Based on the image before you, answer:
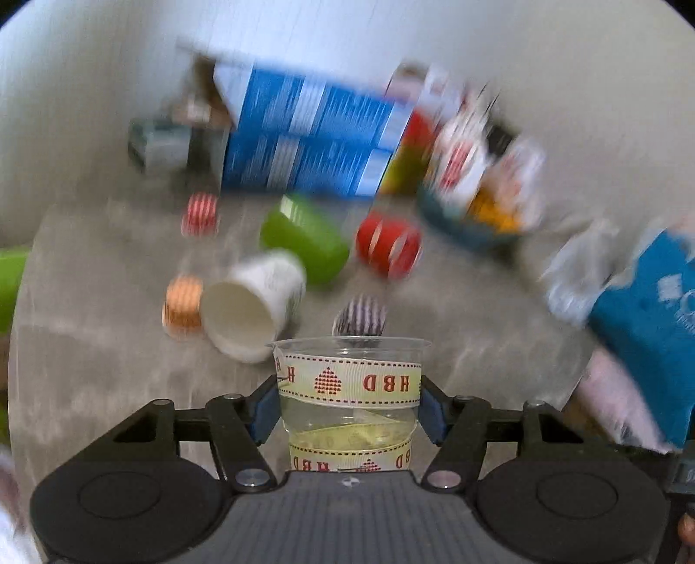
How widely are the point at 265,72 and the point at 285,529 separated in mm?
480

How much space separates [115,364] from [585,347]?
684 mm

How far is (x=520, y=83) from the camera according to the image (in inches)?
30.14

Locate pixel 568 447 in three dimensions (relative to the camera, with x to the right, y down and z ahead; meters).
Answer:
(0.054, 0.035, 0.060)

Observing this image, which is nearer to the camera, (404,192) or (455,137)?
(455,137)

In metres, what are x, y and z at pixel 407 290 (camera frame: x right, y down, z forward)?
(0.076, -0.019, 0.413)

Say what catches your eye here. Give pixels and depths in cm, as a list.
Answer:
- green cup [304,239]: 32.4 cm
- marbled table [478,369]: 33.9 cm

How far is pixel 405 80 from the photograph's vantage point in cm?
69.5

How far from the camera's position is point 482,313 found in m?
0.433

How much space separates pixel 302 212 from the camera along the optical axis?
0.330m

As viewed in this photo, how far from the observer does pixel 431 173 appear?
1.846 feet

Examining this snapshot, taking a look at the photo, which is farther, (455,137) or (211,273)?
(455,137)

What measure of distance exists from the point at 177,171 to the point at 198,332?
14.75 inches

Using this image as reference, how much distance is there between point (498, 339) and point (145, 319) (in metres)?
0.411

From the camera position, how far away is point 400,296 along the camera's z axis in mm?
396

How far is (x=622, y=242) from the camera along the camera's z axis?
61.2cm

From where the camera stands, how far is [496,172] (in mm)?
564
